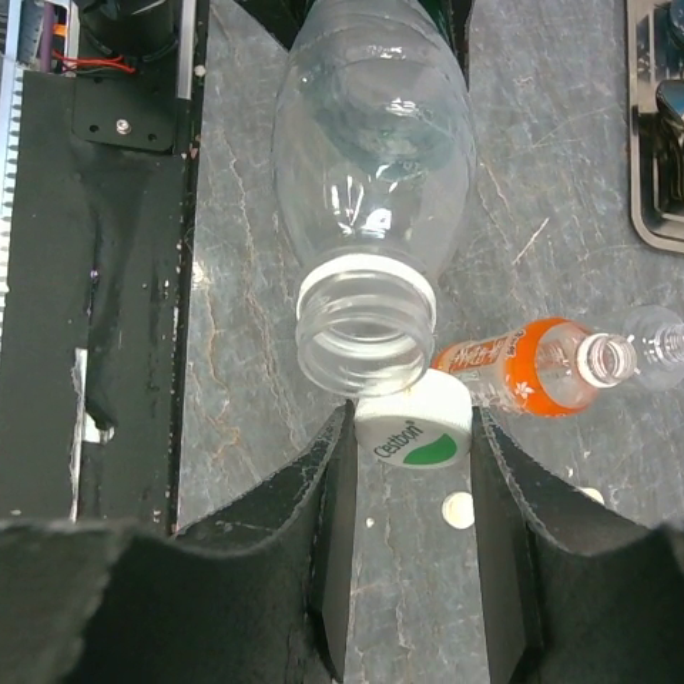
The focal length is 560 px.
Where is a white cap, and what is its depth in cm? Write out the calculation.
Location: (418, 426)
Endpoints: (355, 418), (470, 418)
Size in the image = 470 - 355 = 115 px
Real size ~ 2.8 cm
Distance = focal length * real size / size in the image = 560 * 2.8 / 115 = 13.6 cm
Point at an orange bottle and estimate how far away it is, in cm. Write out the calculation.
Location: (547, 369)
Endpoints: (525, 327), (551, 416)
Size in the image = sqrt((551 - 525)**2 + (416 - 327)**2) = 93 px
Real size ~ 5.8 cm
Distance = focal length * real size / size in the image = 560 * 5.8 / 93 = 34.9 cm
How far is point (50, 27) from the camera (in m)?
0.426
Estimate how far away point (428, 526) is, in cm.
48.3
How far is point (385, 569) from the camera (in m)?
0.466
